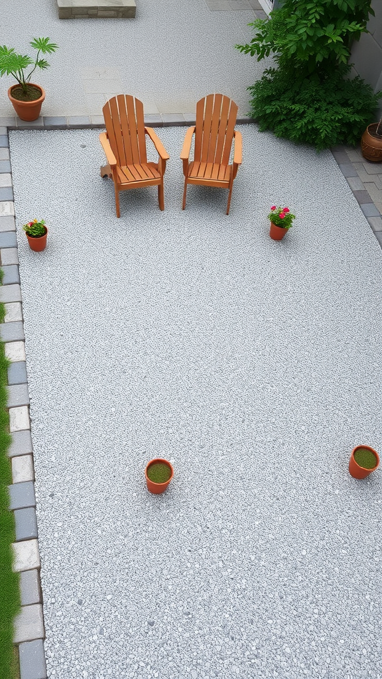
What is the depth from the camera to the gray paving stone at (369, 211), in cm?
572.3
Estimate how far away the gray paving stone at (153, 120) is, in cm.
622.7
